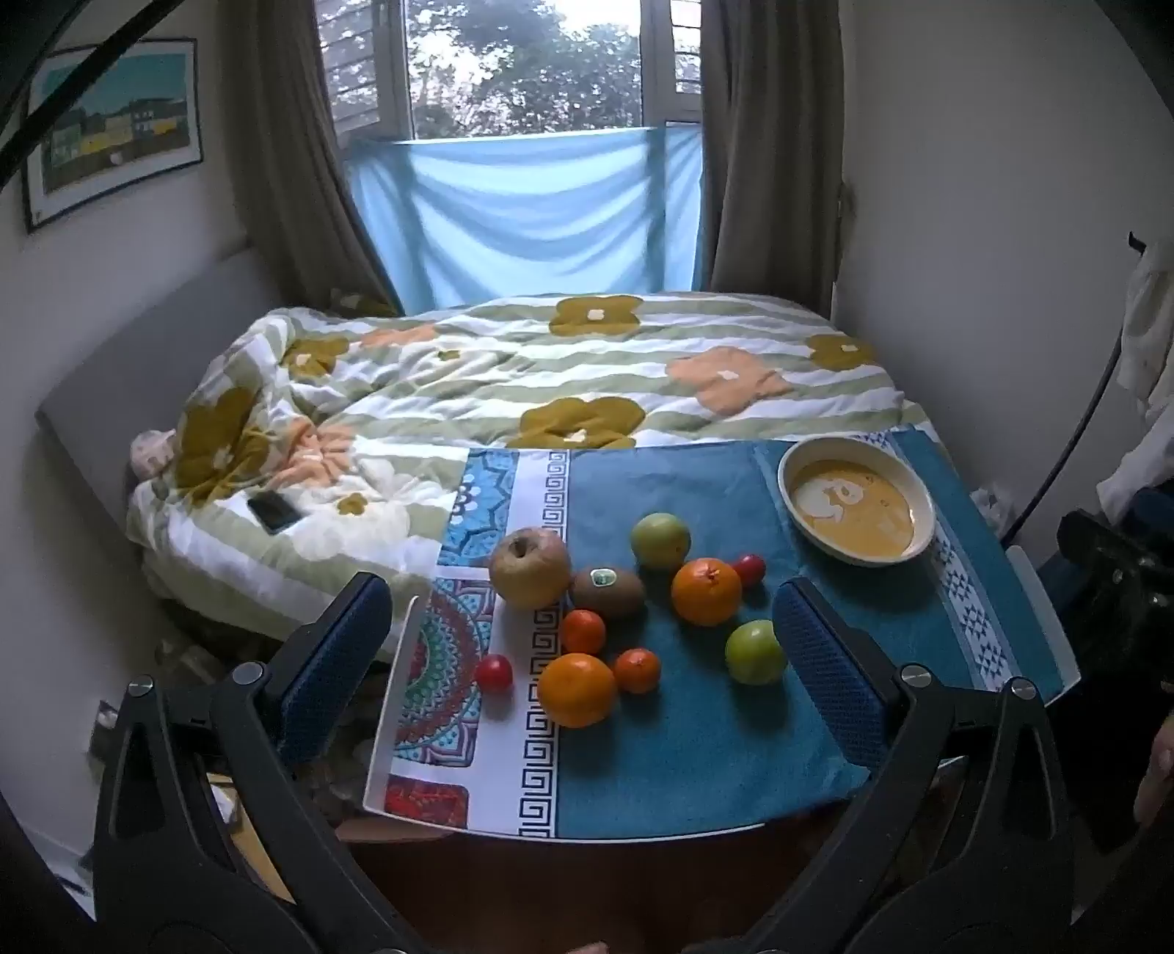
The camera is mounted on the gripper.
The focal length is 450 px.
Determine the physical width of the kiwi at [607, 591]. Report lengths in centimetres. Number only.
4.2
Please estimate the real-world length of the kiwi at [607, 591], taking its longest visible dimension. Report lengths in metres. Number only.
0.064
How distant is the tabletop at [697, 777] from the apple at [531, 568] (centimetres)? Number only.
21.3
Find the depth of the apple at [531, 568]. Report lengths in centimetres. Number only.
35.4
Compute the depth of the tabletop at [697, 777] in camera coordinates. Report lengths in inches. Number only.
10.2
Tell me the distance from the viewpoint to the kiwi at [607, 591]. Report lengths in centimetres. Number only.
36.2
